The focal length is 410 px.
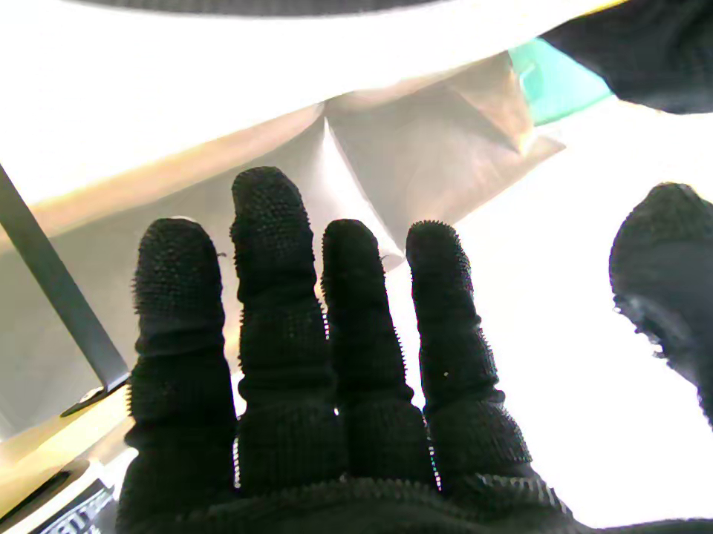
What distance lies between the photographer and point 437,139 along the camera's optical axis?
21.50 inches

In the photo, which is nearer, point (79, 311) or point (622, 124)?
point (79, 311)

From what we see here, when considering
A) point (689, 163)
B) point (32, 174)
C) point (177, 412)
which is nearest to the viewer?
point (177, 412)

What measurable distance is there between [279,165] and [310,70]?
116 mm

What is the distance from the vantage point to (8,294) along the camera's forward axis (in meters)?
0.329

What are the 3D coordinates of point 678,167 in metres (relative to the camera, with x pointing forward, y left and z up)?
(0.736, -0.591, 0.183)

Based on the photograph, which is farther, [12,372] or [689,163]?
[689,163]

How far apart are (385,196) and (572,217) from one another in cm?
32.0

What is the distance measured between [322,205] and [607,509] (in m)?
0.598

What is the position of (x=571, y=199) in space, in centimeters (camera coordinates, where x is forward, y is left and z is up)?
(62.8, -33.3, 10.4)

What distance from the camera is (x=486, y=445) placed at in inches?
3.85

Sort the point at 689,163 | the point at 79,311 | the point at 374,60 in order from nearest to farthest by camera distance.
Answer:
1. the point at 79,311
2. the point at 374,60
3. the point at 689,163

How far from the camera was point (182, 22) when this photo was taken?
211 millimetres

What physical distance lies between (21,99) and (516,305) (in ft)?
1.819

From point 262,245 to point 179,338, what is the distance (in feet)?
0.090

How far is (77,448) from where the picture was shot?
0.585 ft

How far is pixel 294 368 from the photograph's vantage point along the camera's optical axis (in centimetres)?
8.8

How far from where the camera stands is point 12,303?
32.9 centimetres

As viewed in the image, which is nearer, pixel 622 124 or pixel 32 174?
pixel 32 174

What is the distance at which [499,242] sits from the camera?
56.8cm

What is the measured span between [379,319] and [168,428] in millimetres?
55

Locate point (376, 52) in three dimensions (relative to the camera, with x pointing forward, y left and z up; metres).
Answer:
(0.412, -0.020, 0.220)

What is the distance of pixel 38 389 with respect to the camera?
328 millimetres
